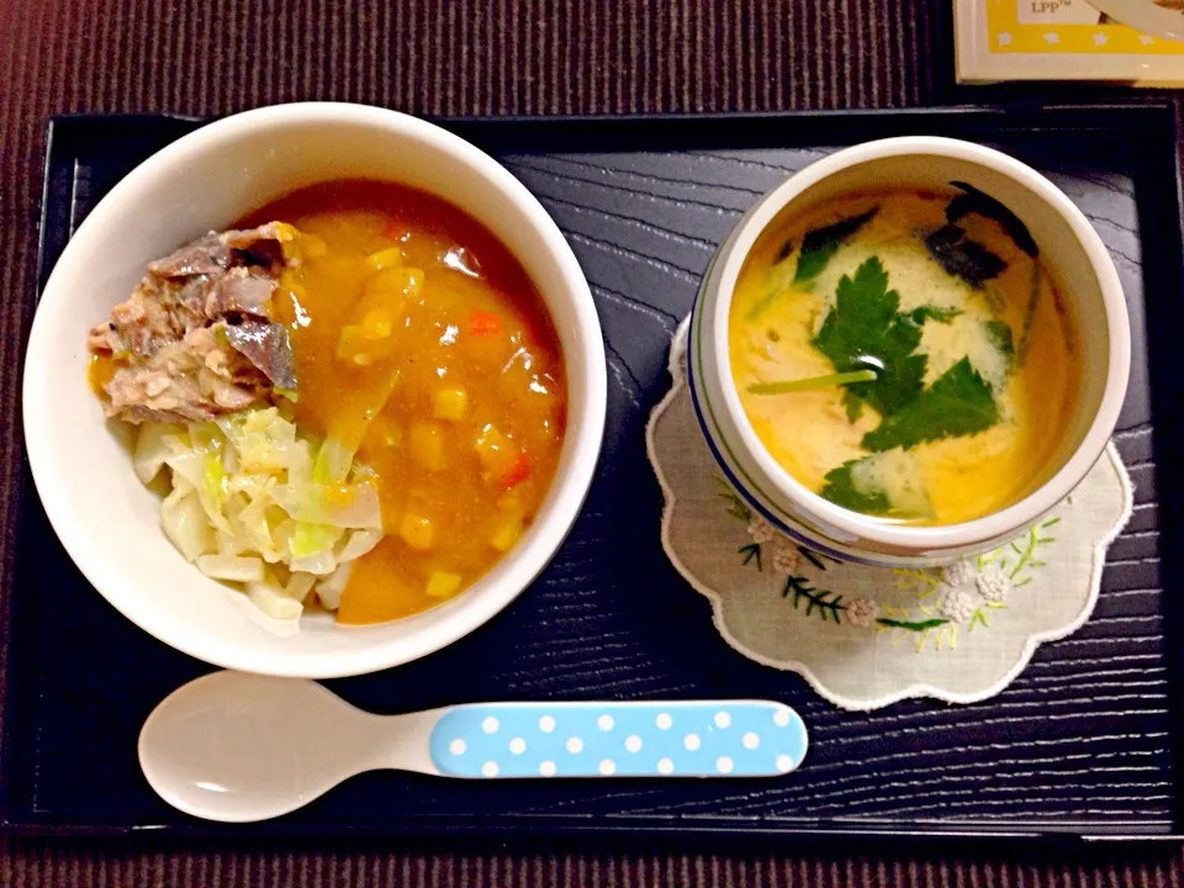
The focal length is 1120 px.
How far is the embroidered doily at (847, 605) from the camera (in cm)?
24.8
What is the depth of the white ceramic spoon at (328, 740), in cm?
24.6
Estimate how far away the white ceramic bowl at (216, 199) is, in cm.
21.6
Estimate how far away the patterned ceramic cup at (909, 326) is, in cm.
21.0
